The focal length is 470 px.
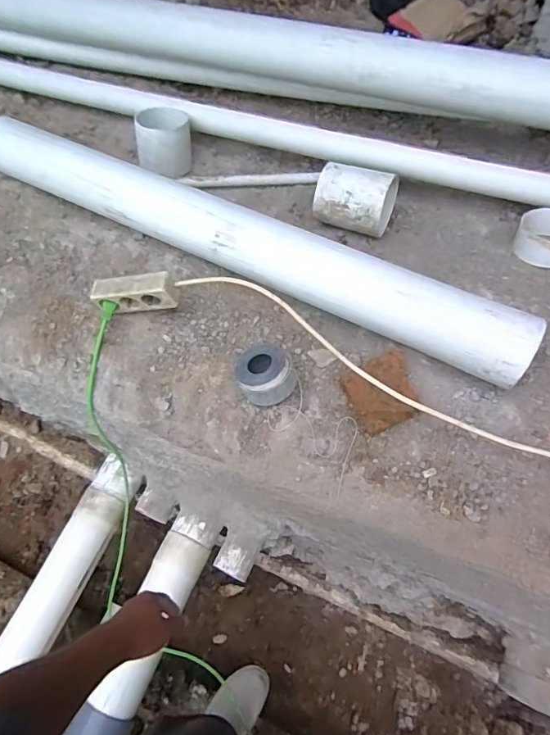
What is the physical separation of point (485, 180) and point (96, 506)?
1.209m

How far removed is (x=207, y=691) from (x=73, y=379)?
0.924 m

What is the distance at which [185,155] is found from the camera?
1.100 meters

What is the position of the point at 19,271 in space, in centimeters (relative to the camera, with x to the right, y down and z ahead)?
(-50.9, -18.8, 92.7)

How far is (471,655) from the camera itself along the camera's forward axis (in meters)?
1.290

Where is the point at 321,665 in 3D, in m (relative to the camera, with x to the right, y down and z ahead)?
(0.139, 0.904, 1.380)

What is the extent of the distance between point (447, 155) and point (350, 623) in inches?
53.10

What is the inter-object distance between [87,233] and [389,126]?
782mm

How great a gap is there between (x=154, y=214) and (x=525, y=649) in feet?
3.746

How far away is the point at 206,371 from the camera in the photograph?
84.4 cm

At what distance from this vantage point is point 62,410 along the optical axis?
3.271 ft

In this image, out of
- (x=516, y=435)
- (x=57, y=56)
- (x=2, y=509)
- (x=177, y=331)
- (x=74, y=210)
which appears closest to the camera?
(x=516, y=435)

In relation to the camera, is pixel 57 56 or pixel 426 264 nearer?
pixel 426 264

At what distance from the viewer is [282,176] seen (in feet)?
3.566

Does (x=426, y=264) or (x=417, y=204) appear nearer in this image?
(x=426, y=264)

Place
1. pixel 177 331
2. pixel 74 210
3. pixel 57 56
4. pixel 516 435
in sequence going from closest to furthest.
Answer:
pixel 516 435 → pixel 177 331 → pixel 74 210 → pixel 57 56

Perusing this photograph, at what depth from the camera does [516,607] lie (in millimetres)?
815

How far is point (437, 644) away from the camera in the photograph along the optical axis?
1.317 m

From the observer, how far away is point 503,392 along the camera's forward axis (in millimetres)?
755

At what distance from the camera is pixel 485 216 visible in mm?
1025

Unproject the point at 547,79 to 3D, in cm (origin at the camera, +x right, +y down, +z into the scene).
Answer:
(56.2, -59.1, 98.7)

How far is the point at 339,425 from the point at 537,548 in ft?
1.117

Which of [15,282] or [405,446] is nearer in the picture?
[405,446]
